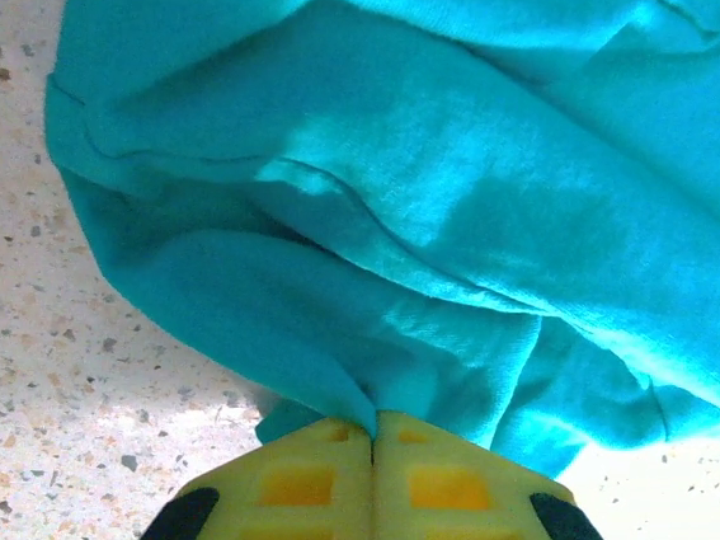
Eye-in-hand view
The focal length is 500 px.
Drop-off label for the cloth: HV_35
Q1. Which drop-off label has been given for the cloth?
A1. The drop-off label for the cloth is HV_35.

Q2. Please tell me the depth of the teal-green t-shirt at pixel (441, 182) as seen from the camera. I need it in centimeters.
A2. 9.0 cm.

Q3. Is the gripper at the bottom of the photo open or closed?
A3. The gripper is closed, with its two fingers meeting.

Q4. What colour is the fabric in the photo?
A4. Turquoise blue

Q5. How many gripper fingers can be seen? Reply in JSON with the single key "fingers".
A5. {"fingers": 2}

